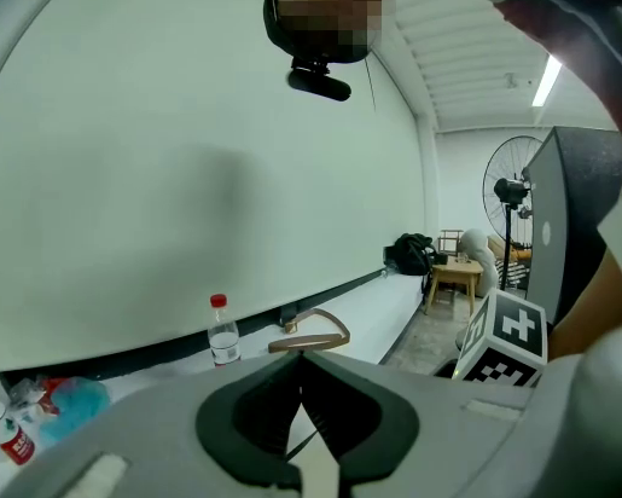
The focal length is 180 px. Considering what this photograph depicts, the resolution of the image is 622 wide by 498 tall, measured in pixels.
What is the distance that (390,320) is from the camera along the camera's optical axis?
0.846 metres

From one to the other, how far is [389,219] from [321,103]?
0.912m

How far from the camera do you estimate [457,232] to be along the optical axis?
3015 millimetres

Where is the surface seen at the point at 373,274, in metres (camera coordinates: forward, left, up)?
(1.367, -0.488, -0.196)

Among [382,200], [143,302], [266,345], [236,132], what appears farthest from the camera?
[382,200]

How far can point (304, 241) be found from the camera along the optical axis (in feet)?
2.105

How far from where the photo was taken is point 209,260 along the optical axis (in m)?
0.397

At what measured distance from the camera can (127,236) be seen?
263mm

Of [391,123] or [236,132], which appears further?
[391,123]

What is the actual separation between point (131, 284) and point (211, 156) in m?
0.348

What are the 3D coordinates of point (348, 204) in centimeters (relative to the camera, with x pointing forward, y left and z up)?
(85.7, -17.9, 21.1)

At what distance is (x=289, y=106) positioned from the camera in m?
0.567

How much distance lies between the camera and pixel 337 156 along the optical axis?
31.00 inches

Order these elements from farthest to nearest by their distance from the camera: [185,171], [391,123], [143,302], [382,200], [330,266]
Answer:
[391,123], [382,200], [330,266], [185,171], [143,302]

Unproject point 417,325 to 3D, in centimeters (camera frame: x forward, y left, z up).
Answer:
(141.1, -94.9, -65.8)

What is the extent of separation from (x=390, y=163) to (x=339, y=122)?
74.2 centimetres

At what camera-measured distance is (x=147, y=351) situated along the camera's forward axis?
1.097 feet

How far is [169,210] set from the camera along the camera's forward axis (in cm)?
32.7

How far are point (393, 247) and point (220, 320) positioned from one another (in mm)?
1487

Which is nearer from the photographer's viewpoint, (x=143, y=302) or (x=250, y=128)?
(x=143, y=302)

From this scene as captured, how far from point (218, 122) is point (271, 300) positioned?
1.729 feet

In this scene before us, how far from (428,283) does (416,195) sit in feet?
3.742
